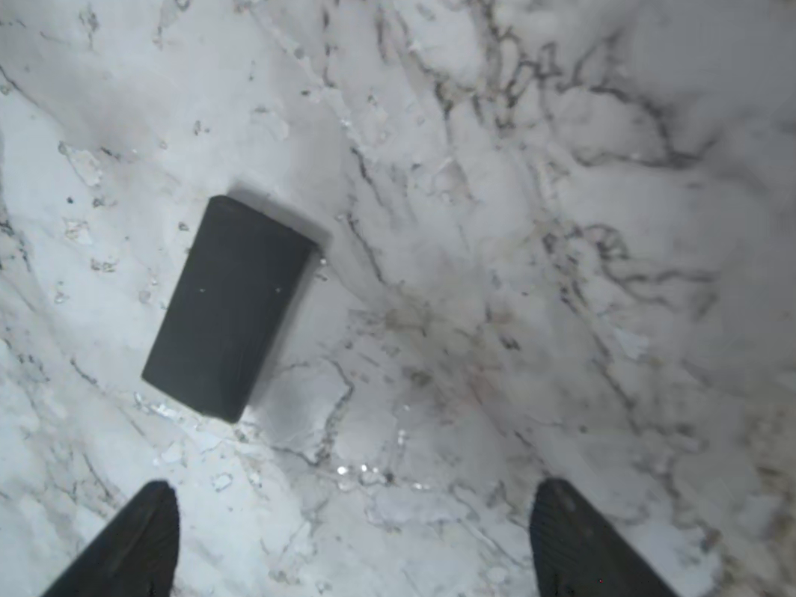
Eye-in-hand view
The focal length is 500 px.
Nudging the eraser so it sits nearer the image's vertical centre line means moving it which way, left or right?
right
Starting at the middle of the photo, does the path to the eraser head away from or towards the left border?
towards
